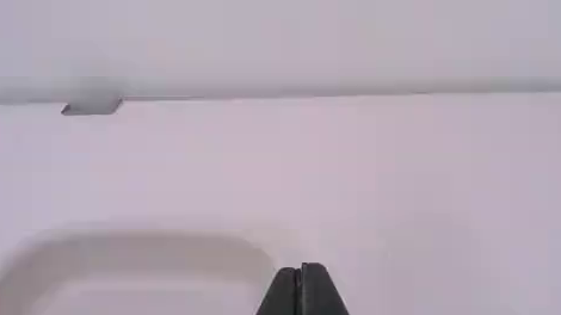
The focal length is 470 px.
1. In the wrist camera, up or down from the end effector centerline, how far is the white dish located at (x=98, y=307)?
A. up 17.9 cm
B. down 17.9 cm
B
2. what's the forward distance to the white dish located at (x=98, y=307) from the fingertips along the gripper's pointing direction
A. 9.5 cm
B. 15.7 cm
B
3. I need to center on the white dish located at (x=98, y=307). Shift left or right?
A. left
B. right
A
